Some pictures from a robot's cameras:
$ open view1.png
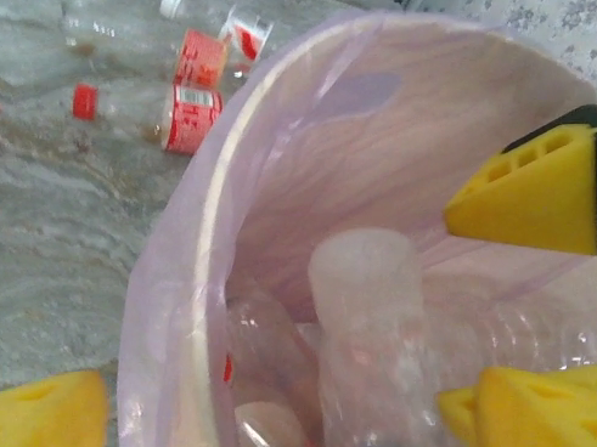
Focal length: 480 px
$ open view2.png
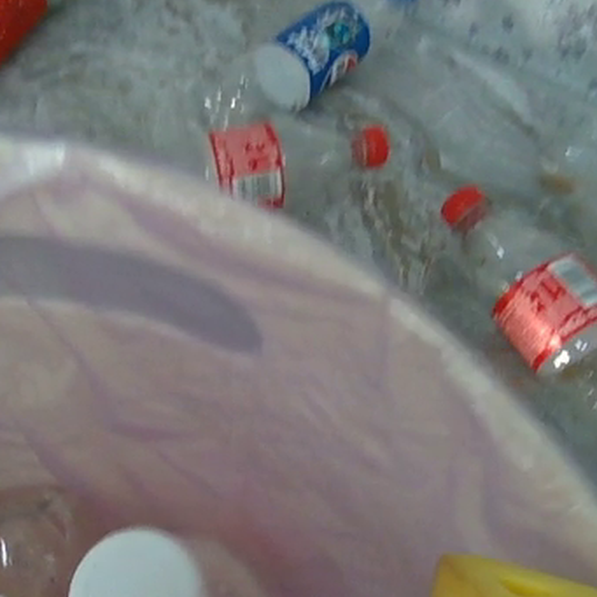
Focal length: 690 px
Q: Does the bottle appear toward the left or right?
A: right
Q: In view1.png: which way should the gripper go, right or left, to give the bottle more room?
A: right
